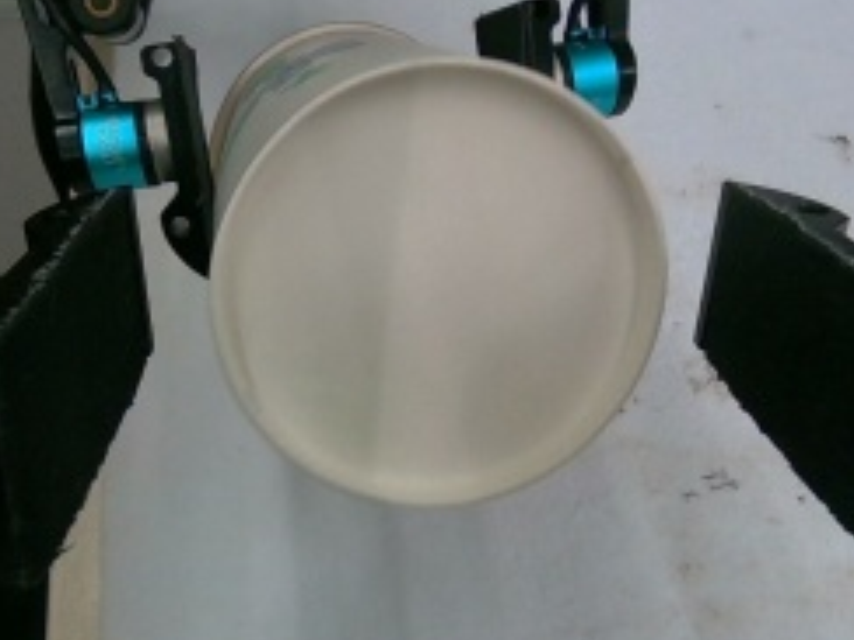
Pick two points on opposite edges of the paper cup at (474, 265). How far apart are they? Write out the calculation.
Real size ≈ 5.5 cm
Endpoints: (215, 259), (663, 271)
Size in pixels = √((663 − 215)² + (271 − 259)²) = 448 px
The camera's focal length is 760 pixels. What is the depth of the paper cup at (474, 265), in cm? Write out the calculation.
Distance = focal length × real size / size in pixels = 760 × 5.5 / 448 = 9.3 cm
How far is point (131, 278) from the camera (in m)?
0.099
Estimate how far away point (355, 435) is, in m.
0.100
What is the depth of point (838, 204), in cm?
25.5
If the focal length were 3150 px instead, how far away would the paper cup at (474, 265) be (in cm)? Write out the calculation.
Distance = focal length × real size / size in pixels = 3150 × 5.5 / 448 = 38.7 cm
